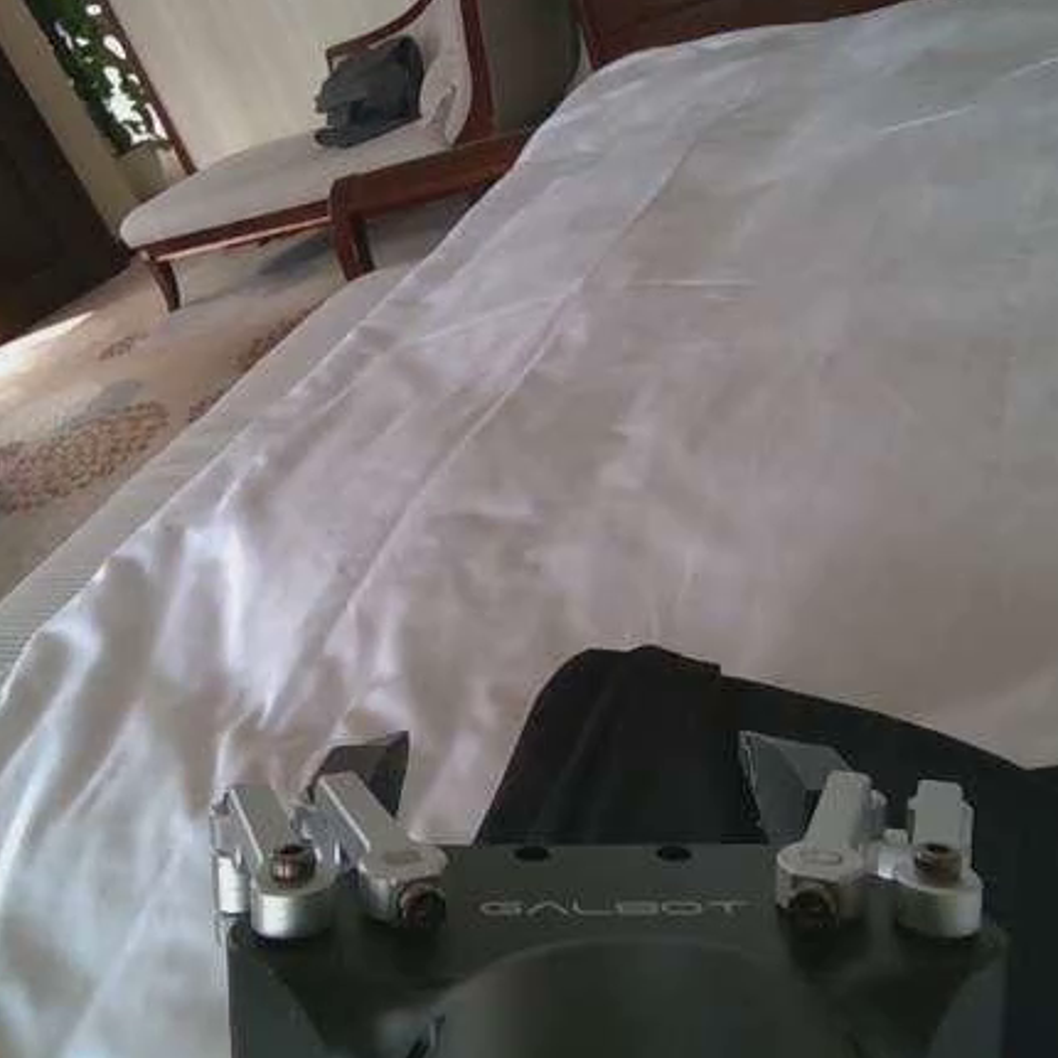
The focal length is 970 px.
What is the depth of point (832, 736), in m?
0.350
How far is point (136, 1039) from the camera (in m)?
0.354
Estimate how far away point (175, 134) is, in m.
4.178
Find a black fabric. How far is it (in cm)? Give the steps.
Location: (365, 97)
Opposite edges: (326, 112), (421, 72)
Size in pixels = sqrt((421 - 326)^2 + (112 - 72)^2) = 103 px
Actual size ≈ 35.3 cm
Depth = focal length * actual size / size in pixels = 970 * 35.3 / 103 = 332.4 cm
